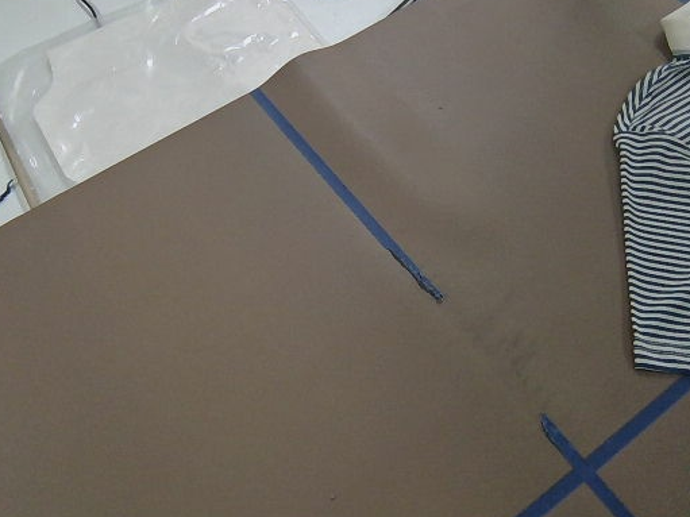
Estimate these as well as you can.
Query: What's the camera-distance offset of the spot at pixel (201,66) beyond the spot at pixel (685,398), in cm? Return JSON.
Result: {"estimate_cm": 26.8}
Query: Now find how far the spot at pixel (496,396) is from the spot at pixel (685,398). Use cm. Return JSON.
Result: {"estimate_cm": 12.8}
Query: What is the true 3D distance from the spot at pixel (555,466) to the spot at pixel (651,191), in cm? Return JSON.
Result: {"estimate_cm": 23.8}
